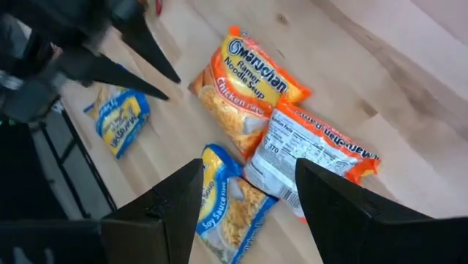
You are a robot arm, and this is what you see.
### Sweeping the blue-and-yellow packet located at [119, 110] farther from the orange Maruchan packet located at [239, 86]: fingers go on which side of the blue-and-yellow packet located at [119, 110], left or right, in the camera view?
Right.

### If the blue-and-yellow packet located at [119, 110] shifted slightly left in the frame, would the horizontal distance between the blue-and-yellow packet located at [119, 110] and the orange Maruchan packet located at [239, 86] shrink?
No.

